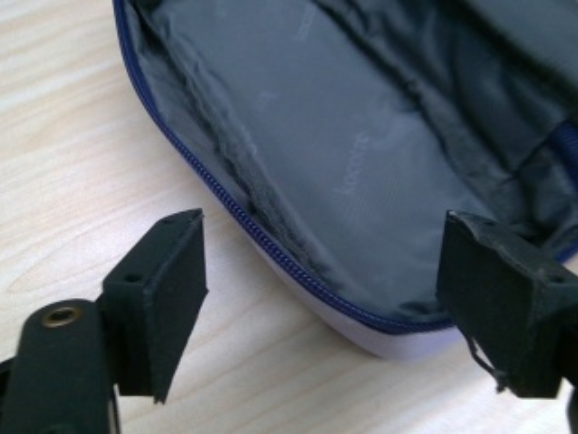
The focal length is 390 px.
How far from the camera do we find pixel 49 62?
0.682 feet

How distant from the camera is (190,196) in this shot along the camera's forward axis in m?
0.175

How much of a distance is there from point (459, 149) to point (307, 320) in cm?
10.3

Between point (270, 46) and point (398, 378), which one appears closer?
point (398, 378)

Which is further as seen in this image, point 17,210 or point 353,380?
point 17,210

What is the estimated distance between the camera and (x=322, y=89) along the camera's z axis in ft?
0.634

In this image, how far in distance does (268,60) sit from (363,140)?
64 mm

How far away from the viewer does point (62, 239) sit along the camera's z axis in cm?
16.6

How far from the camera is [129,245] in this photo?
0.165 metres

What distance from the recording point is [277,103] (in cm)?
18.8

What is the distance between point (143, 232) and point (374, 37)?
0.149 meters

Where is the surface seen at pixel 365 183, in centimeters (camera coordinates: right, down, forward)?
(3.4, -1.5, 17.5)

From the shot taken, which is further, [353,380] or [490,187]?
[490,187]

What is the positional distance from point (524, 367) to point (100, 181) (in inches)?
6.82

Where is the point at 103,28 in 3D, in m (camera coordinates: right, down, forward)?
(-0.104, -0.106, 0.219)

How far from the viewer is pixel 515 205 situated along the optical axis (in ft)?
0.536

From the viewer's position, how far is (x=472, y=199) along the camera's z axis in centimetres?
17.2
